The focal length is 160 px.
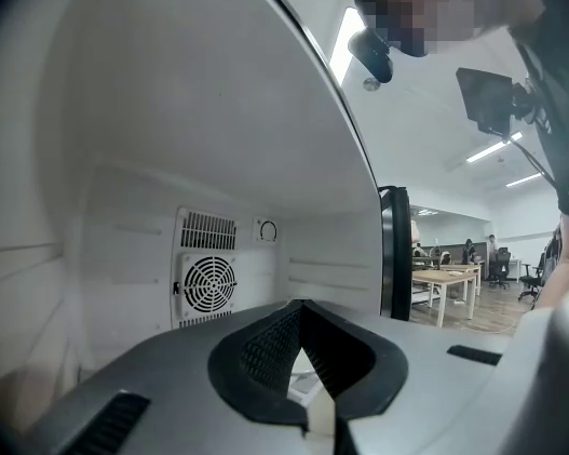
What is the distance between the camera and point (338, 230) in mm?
299

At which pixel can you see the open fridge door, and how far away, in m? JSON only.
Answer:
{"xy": [393, 256], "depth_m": 0.252}

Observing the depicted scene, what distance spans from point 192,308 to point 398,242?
34.3 cm

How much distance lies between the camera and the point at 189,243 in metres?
0.211

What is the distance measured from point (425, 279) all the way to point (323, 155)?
2.711 metres

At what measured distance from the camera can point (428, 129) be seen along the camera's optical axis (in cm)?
213.0

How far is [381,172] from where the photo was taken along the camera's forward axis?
9.280 ft

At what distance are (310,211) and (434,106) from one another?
3509mm

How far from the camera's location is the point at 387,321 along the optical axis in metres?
0.069

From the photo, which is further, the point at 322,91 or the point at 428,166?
the point at 428,166

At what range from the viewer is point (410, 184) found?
286.6 cm

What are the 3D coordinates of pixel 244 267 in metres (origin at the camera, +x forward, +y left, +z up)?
(0.282, 0.070, -0.070)

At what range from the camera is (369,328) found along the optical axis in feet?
0.222

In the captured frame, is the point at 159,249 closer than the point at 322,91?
No

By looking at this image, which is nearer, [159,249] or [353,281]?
[159,249]

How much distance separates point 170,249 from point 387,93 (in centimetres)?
319.6

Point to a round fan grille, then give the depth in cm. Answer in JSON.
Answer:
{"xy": [208, 281], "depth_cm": 21.6}

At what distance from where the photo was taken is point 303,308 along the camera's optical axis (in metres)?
0.099

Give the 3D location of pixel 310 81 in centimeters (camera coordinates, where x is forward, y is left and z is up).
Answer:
(7.0, -1.3, 8.0)
